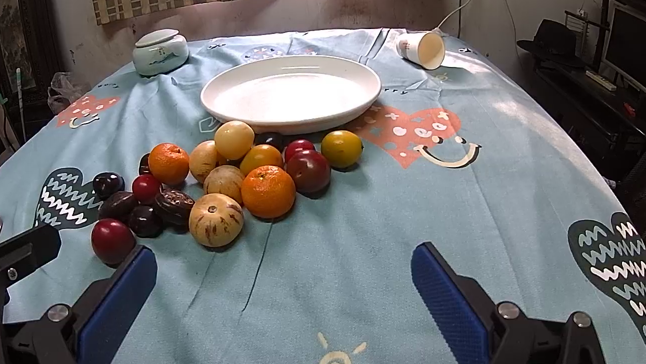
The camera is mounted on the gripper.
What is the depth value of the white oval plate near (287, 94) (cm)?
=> 45.7cm.
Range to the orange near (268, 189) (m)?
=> 0.251m.
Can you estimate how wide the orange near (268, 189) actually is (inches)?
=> 1.8in.
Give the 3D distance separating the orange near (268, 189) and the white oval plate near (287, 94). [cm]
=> 23.9cm.
